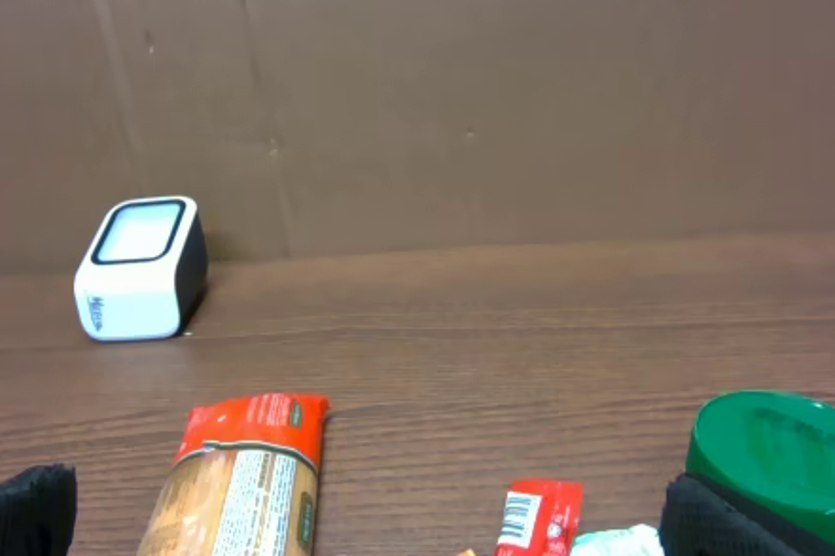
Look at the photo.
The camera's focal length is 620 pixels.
Q1. what's the side-to-side gap from the fingers to the red stick pack
A1. Right: 76 mm

Q2. What forward advance puts the fingertips level with the green-lidded jar?
A2. 111 mm

Q3. How far is the long orange-ended pasta packet at <228, 543> beyond where the jaws currently end, along the gripper axis?
A3. 128 mm

Q4. Which side of the fingers is the long orange-ended pasta packet at <228, 543> on, and how far over?
A4. Left: 65 mm

